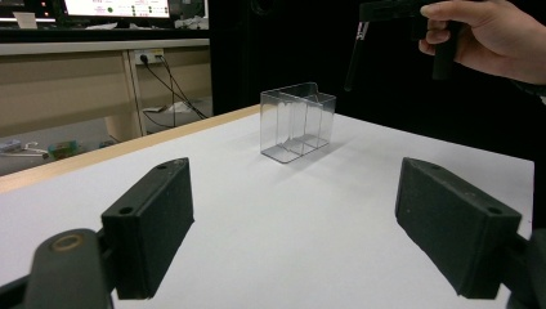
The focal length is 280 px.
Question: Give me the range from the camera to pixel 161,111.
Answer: Roughly 6.9 feet.

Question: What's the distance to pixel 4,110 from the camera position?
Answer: It's about 4.0 feet away.

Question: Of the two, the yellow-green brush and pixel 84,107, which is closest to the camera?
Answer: I don't see the yellow-green brush anywhere in the frame.

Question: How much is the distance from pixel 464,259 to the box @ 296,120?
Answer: The distance is about 1.2 feet.

